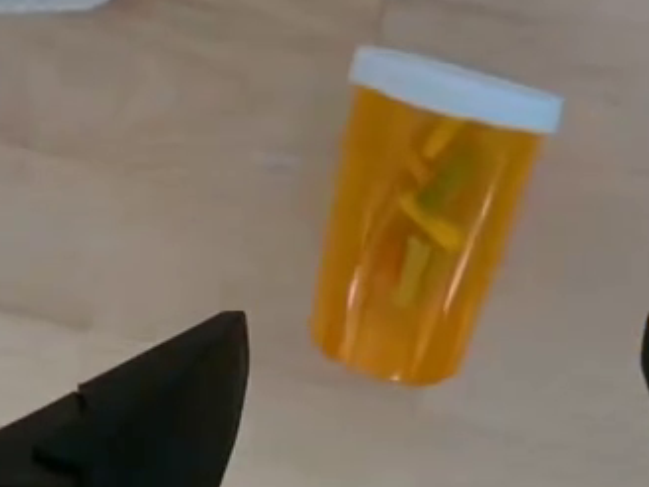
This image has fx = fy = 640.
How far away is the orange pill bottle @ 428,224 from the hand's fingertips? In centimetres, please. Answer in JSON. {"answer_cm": 4}
